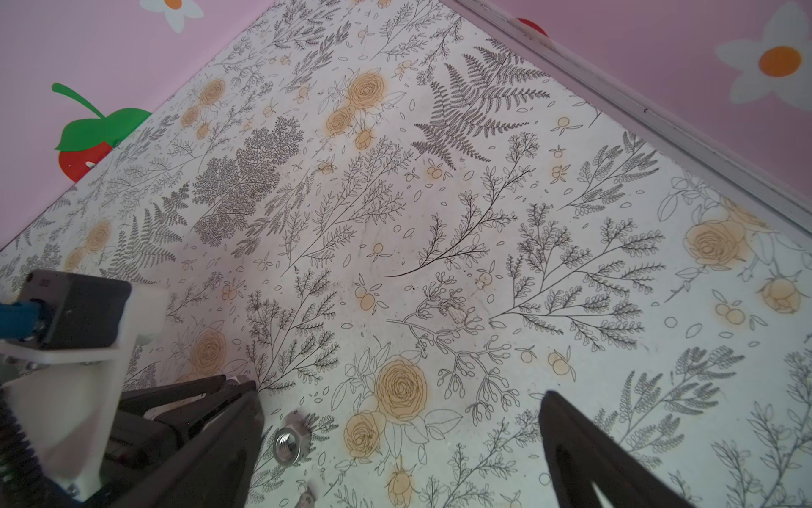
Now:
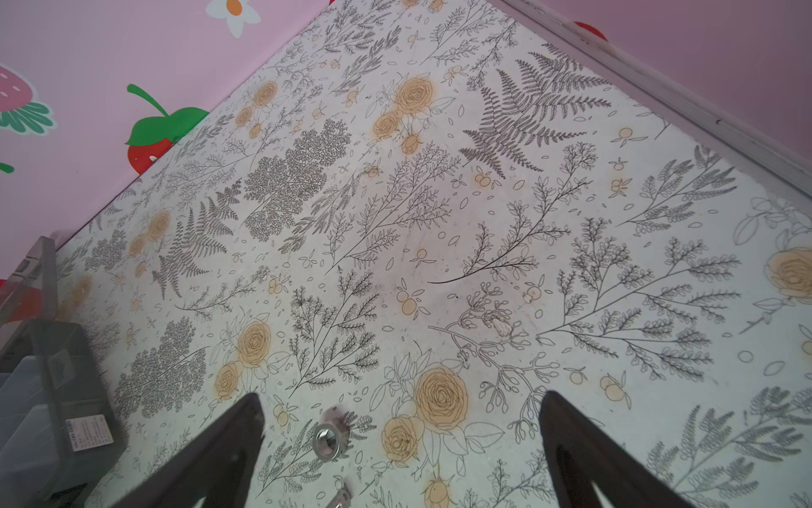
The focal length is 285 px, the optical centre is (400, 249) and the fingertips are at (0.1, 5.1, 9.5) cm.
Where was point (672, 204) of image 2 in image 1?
[605, 187]
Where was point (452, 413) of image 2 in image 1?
[412, 403]
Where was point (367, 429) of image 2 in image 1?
[329, 429]
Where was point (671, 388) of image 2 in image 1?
[610, 357]
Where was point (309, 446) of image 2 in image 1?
[270, 453]
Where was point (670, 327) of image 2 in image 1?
[607, 301]
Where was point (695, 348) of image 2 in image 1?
[629, 318]
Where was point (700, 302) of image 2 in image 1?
[632, 276]
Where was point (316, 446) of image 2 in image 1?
[276, 452]
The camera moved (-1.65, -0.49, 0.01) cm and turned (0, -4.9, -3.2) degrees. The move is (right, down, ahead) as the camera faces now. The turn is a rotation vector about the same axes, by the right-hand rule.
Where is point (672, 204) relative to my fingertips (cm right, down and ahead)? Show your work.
In image 1: (605, 187)
Lens distortion: small
Corrected for the turn = (605, 187) rotated by (0, 4.9, 3.2) degrees = (648, 196)
Parallax in x = 648 - 672 = -24 px
Pixels from centre = 648 - 400 = 248 px
Depth = (focal length × move right - pixels from centre × move ahead) / parallax = (285 × (-1.65) - 248 × 0.01) / (-24) = (-470.25 - 2.48) / (-24) = -472.73 / (-24) = 19.7 cm
Right of the camera ≈ 18.8 cm
Down from the camera ≈ -2.9 cm
From the fingertips = (right, down, depth) - fingertips = (18.8, -2.9, 19.7) - (0.1, 5.1, 9.5) = (18.7, -8.0, 10.2) cm
Would the fingertips close on that exact spot? no
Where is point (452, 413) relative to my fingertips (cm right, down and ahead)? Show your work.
In image 1: (412, 403)
Lens distortion: small
Corrected for the turn = (412, 403) rotated by (0, 4.9, 3.2) degrees = (428, 405)
Parallax in x = 428 - 452 = -24 px
Pixels from centre = 428 - 400 = 28 px
Depth = (focal length × move right - pixels from centre × move ahead) / parallax = (285 × (-1.65) - 28 × 0.01) / (-24) = (-470.25 - 0.28) / (-24) = -470.53 / (-24) = 19.6 cm
Right of the camera ≈ 3.5 cm
Down from the camera ≈ 10.5 cm
From the fingertips = (right, down, depth) - fingertips = (3.5, 10.5, 19.6) - (0.1, 5.1, 9.5) = (3.4, 5.4, 10.1) cm
Would the fingertips close on that exact spot? no
